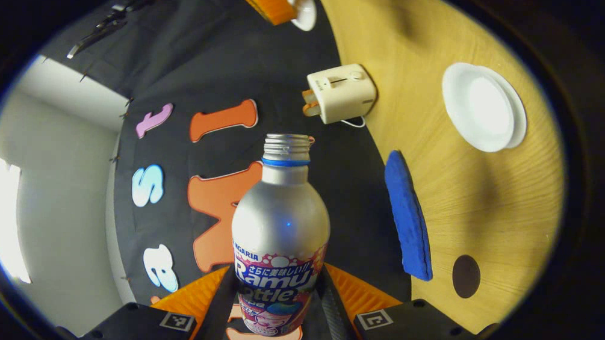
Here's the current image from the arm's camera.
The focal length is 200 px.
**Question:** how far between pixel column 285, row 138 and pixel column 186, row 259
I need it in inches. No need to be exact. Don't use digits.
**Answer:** Twenty-six inches.

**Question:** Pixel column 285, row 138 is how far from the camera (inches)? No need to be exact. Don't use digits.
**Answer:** Four inches.

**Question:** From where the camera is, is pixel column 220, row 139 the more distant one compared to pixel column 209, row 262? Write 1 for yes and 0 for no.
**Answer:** 1

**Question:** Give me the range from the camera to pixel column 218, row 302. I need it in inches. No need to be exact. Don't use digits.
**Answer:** Three inches.

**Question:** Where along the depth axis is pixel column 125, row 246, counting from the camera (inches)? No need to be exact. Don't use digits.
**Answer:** Twenty inches.

